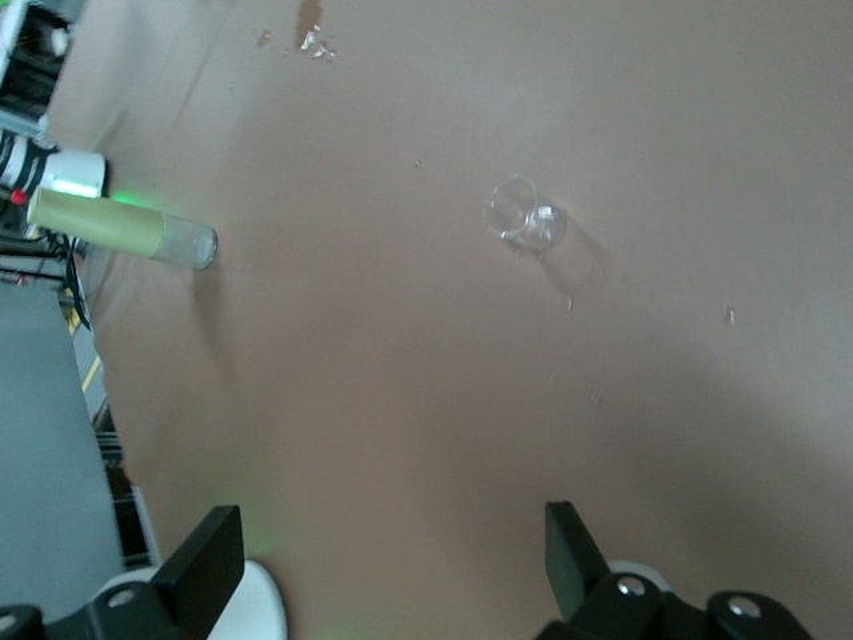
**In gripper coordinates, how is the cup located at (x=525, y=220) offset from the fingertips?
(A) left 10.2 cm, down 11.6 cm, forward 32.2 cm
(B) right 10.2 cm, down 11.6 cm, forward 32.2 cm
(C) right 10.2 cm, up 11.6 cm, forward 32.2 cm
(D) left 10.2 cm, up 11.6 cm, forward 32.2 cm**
C

